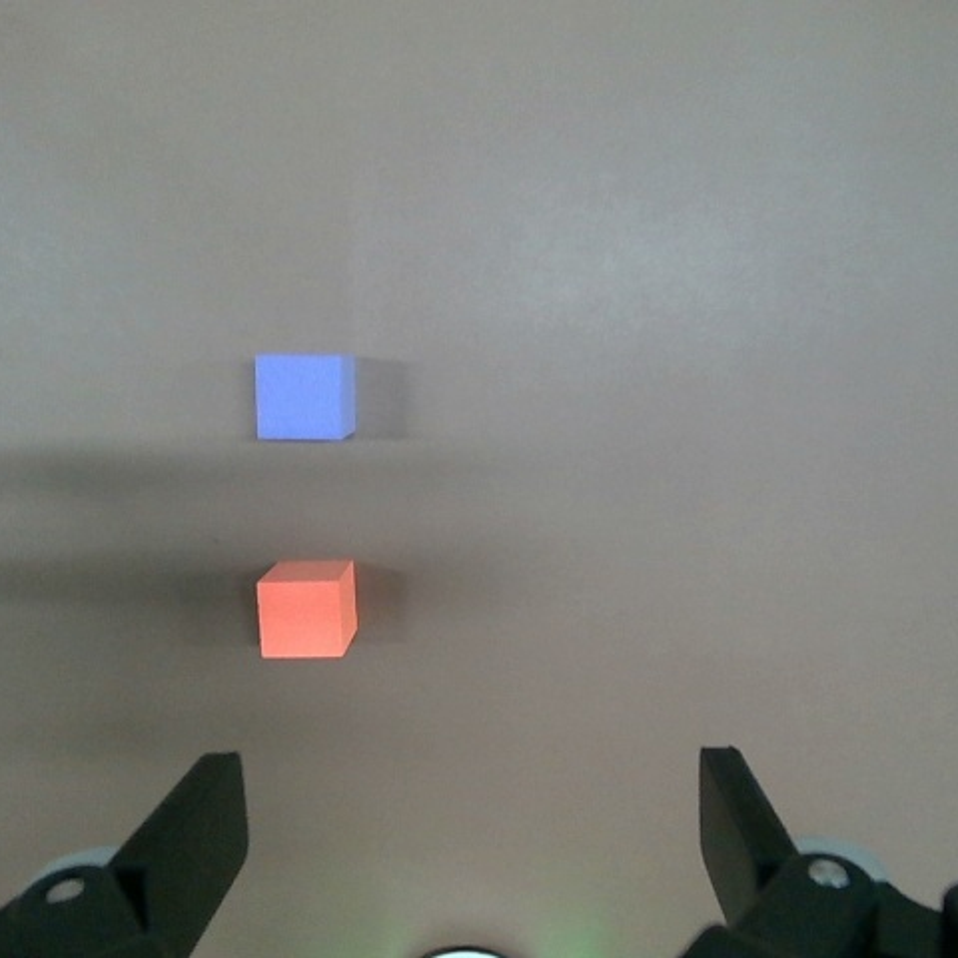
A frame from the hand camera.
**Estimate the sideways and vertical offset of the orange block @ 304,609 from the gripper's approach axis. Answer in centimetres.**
Move 15.0 cm left and 8.3 cm down.

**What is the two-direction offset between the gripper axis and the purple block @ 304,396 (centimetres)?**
You'd move 14.4 cm left and 7.5 cm up.

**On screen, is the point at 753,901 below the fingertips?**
Yes.

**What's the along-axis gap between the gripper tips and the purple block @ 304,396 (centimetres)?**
40.5 cm or so.

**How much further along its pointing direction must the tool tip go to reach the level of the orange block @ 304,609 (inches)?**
Estimated 16.1 in.

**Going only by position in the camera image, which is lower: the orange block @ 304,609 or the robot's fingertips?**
The robot's fingertips are lower in the camera image.

